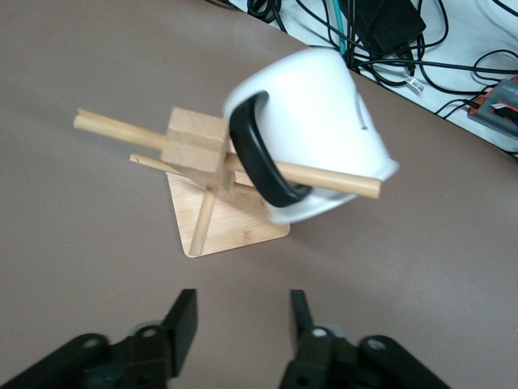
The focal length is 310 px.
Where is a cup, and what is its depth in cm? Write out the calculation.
Location: (299, 113)
Endpoints: (268, 67), (340, 204)
Size in pixels = sqrt((340 - 268)**2 + (204 - 67)**2) = 155 px
True size ~ 9.0 cm
Distance from the camera = focal length * true size / size in pixels = 310 * 9.0 / 155 = 18.0 cm
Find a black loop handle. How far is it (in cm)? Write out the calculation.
Location: (281, 194)
Endpoints: (242, 102), (290, 204)
Size in pixels = sqrt((290 - 242)**2 + (204 - 102)**2) = 113 px
True size ~ 5.7 cm
Distance from the camera = focal length * true size / size in pixels = 310 * 5.7 / 113 = 15.6 cm
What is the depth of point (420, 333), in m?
0.48
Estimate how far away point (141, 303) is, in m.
0.46
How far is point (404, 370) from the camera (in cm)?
9.5
